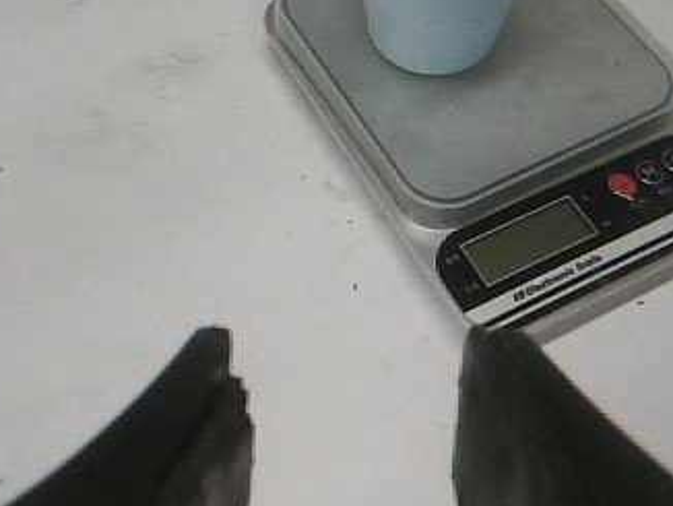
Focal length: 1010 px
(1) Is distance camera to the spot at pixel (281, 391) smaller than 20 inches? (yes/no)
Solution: yes
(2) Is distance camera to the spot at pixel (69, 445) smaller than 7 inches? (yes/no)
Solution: no
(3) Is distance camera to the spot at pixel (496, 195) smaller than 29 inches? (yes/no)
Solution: yes
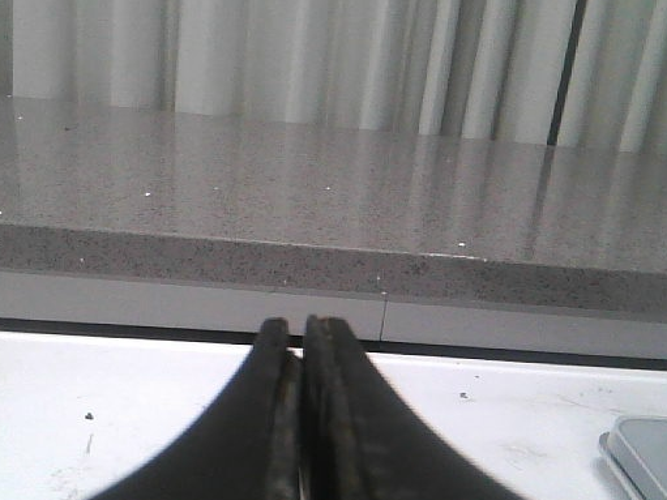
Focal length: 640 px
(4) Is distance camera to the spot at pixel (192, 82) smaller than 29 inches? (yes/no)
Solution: no
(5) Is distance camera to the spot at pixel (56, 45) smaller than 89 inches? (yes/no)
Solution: yes
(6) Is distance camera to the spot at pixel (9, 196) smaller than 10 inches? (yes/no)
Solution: no
